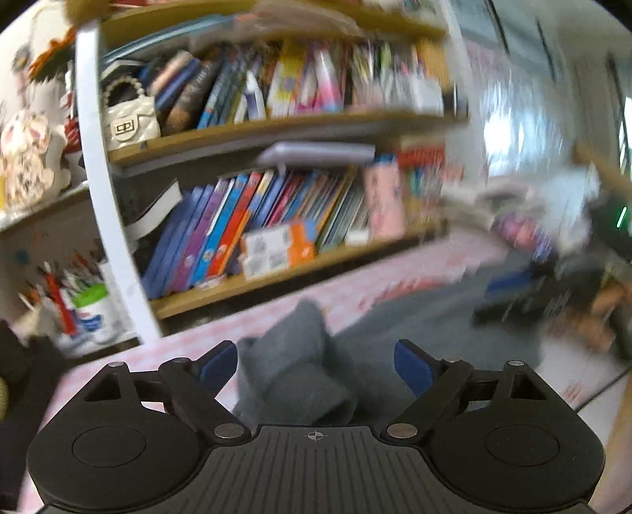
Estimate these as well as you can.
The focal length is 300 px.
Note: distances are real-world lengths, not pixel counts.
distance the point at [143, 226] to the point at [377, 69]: 0.584 m.
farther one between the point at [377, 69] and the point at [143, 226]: The point at [377, 69].
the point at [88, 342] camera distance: 0.460 m.
